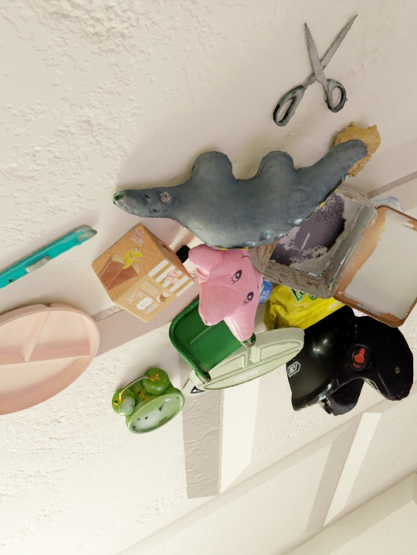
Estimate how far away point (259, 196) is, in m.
0.926
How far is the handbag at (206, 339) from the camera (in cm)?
118.4
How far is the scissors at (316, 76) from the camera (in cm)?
95.9
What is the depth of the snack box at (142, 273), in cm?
100.1
